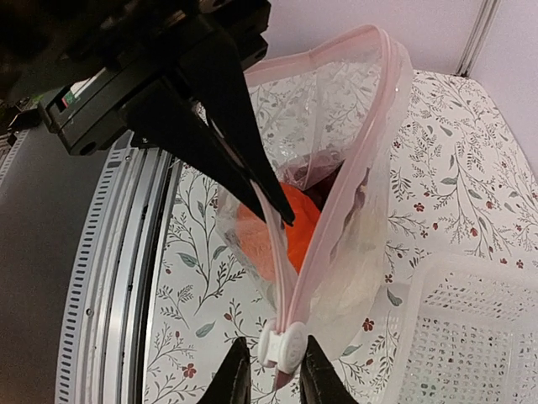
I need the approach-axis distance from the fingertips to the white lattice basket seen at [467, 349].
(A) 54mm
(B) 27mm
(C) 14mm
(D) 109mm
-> D
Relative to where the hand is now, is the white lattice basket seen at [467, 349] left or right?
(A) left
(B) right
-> B
